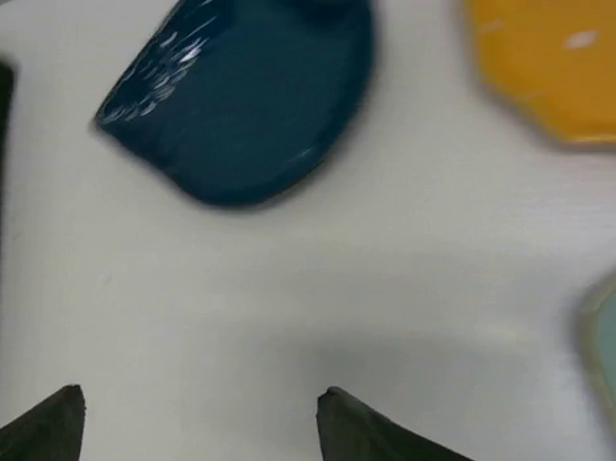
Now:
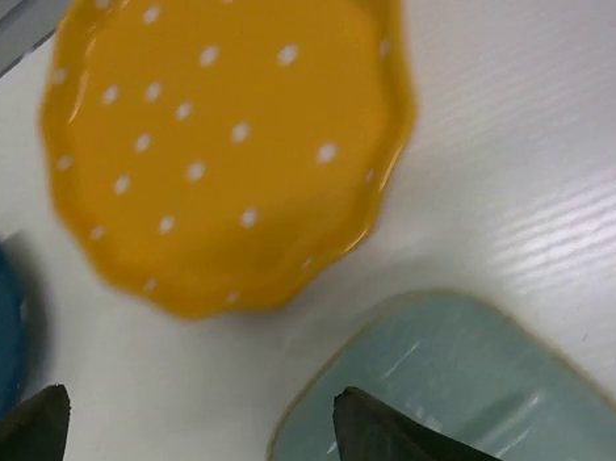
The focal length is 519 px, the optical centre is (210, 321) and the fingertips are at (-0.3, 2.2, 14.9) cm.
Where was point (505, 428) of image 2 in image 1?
out of view
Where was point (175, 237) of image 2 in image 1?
[583, 56]
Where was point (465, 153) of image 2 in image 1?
out of view
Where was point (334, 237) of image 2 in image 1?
out of view
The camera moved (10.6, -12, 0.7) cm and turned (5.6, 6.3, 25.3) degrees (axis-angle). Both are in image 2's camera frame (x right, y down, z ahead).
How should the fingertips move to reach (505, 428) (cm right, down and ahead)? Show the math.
Same point in image 1: out of view, so can't triangulate
Estimated depth ≈ 20.0 cm
Right of the camera ≈ 11.5 cm
Down from the camera ≈ 4.2 cm
Offset = (right, down, depth) − fingertips = (11.5, 4.2, 20.0) − (-0.3, 2.2, 14.9) = (11.8, 2.0, 5.1) cm
Between the fingers? no
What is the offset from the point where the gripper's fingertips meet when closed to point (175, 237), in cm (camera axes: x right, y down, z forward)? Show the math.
Same point in image 1: (583, 56)
Lens distortion: small
Without the rotation = (583, 56) rotated by (-5.6, -6.3, -25.3) degrees = (368, 22)
Shift in y = 22 − 237 = -215 px
Pixels from centre = 22 − 321 = -299 px
Depth = (focal length × move down − pixels from centre × move ahead) ÷ shift = (519 × (-12) − (-299) × 0.7) ÷ (-215) = (-6228 − (-209.3)) ÷ (-215) = -6018.7 ÷ (-215) = 28.0 cm
Right of the camera = (x − centre x) × depth ÷ focal length = (175 − 210) × 28.0 ÷ 519 = -1.9 cm
Down from the camera = (y − centre y) × depth ÷ focal length = (237 − 321) × 28.0 ÷ 519 = -4.5 cm
Offset = (right, down, depth) − fingertips = (-1.9, -4.5, 28.0) − (-0.3, 2.2, 14.9) = (-1.6, -6.7, 13.1) cm
Between the fingers? no
